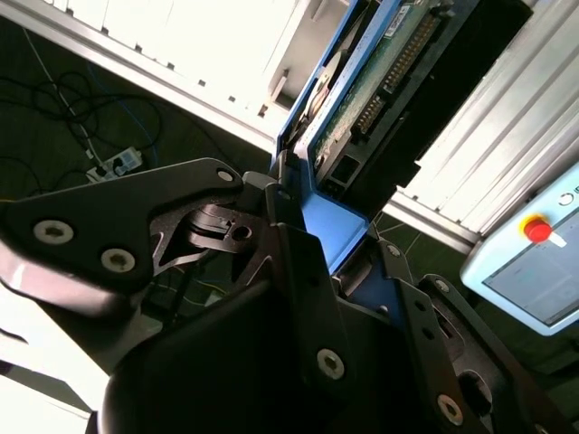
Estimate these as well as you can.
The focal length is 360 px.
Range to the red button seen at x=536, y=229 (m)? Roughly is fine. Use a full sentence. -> The range from the camera to the red button seen at x=536, y=229 is 0.46 m.
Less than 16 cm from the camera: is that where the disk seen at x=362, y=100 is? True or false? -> True.
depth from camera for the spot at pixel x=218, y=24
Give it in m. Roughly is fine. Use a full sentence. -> The distance from the camera to the spot at pixel x=218, y=24 is 0.40 m.
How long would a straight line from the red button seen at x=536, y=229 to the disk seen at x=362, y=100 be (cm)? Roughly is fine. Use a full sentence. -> The segment joining the red button seen at x=536, y=229 and the disk seen at x=362, y=100 has a length of 44 cm.
